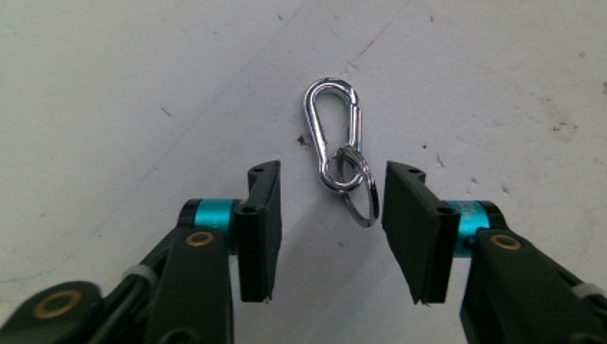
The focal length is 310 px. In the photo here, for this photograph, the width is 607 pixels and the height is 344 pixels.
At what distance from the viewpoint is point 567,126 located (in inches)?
5.42

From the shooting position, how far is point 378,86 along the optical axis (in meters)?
0.14

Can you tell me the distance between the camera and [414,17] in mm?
143

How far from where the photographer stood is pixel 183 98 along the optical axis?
127mm

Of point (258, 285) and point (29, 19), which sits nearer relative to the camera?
point (258, 285)

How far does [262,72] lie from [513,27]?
12.1 cm

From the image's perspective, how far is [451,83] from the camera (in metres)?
0.14

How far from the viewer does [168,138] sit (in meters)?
0.12

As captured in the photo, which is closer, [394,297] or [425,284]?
[425,284]

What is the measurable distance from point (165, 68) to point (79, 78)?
0.03 metres

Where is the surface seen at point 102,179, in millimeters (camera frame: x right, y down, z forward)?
(-77, 4, 118)

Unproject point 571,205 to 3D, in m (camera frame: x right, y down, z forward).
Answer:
(0.114, 0.015, 0.130)

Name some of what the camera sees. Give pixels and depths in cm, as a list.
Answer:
- silver carabiner (334,134): 12.9 cm

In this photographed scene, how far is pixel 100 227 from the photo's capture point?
0.12 m

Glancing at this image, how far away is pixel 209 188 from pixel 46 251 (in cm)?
6.2

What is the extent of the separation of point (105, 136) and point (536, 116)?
0.603ft

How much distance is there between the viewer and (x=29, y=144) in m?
0.12
